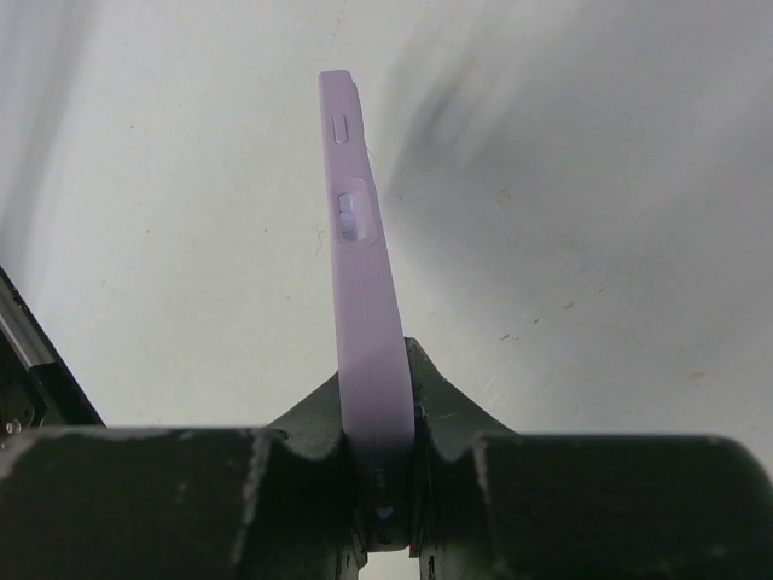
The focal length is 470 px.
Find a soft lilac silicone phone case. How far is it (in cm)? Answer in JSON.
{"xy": [360, 278], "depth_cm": 9.8}
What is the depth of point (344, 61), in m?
0.25
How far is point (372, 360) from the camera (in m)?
0.09
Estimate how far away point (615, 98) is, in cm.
19.1
